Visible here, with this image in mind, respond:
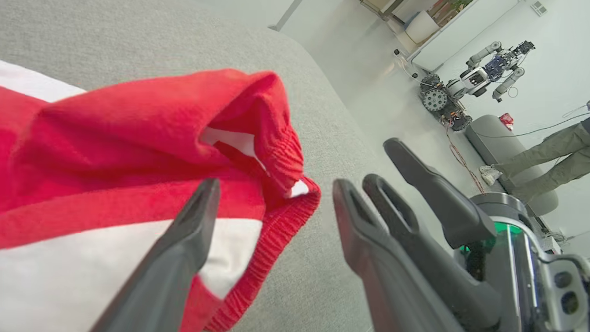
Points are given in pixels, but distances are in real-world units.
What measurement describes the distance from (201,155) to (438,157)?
2.474m

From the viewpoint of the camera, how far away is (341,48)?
2268 mm

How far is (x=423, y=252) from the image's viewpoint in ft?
0.404

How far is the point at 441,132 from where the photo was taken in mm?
2699

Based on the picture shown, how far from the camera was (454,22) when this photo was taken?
9.335ft

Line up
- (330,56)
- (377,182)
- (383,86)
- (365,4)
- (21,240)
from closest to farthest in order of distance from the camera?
(21,240), (377,182), (330,56), (383,86), (365,4)

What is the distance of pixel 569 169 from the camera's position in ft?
6.781

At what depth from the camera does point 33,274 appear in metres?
0.077

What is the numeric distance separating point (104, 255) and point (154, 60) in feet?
0.690

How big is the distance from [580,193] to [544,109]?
807 millimetres

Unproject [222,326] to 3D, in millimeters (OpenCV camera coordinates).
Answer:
(-40, 90, 151)

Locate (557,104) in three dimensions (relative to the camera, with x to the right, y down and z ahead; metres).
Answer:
(2.376, -0.562, 2.714)

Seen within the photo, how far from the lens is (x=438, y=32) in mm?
2919

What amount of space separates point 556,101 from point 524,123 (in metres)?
0.297

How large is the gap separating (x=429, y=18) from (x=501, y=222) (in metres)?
4.135

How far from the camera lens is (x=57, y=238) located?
0.271 ft

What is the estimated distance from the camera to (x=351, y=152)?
1.389 ft

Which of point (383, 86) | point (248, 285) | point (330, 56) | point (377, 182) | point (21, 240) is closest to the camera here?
point (21, 240)

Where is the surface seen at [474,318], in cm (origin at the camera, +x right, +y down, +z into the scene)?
(7.3, 6.2, 11.8)

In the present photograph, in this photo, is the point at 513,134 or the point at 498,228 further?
the point at 513,134

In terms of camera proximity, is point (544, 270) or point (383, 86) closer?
point (544, 270)

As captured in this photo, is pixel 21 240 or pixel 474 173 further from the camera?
pixel 474 173

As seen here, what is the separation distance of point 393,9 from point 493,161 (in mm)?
2182
